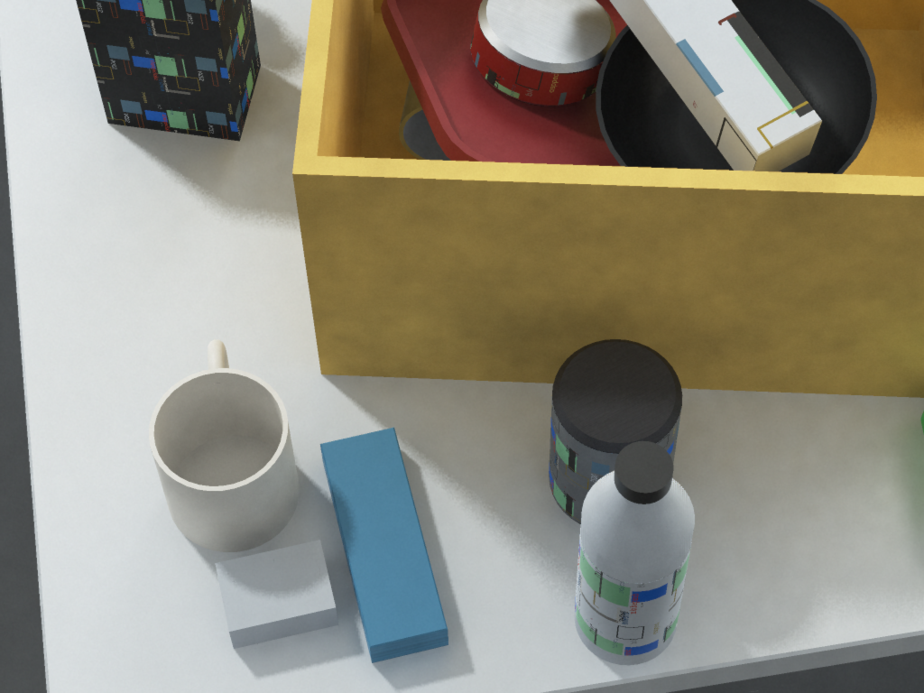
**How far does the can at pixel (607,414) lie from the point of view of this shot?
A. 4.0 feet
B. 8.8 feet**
A.

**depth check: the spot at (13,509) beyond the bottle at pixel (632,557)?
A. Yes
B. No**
A.

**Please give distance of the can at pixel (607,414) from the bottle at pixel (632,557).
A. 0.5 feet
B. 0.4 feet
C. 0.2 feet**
B.

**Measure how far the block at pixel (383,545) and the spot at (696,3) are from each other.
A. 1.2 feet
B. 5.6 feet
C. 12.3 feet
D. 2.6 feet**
A.

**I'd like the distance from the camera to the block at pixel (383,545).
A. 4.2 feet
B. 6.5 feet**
A.

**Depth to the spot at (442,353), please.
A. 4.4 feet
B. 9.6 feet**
A.

